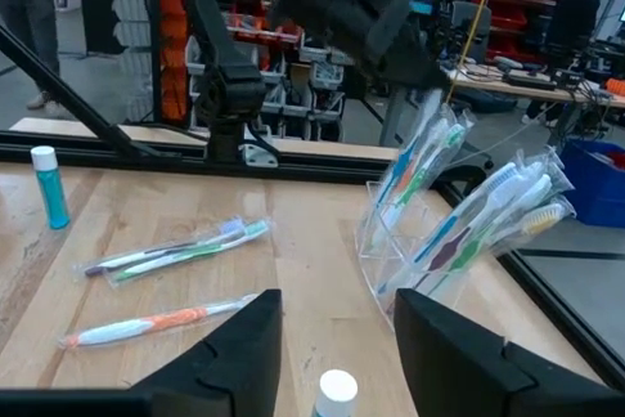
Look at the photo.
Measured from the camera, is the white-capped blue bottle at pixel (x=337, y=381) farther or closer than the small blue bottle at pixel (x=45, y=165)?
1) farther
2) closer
2
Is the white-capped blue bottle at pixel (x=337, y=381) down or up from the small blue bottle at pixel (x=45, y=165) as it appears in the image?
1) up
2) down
2
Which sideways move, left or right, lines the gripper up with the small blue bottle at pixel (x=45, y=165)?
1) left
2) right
1
